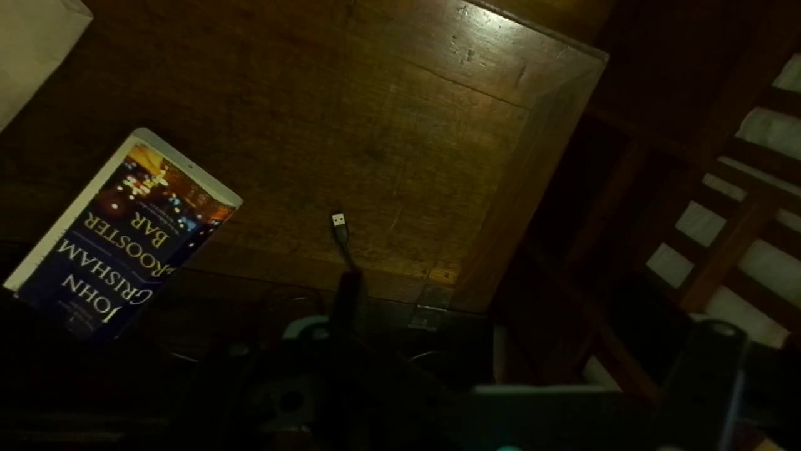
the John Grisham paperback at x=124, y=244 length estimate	198 mm
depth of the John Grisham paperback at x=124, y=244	412 mm
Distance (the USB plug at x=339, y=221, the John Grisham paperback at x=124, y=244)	198 mm
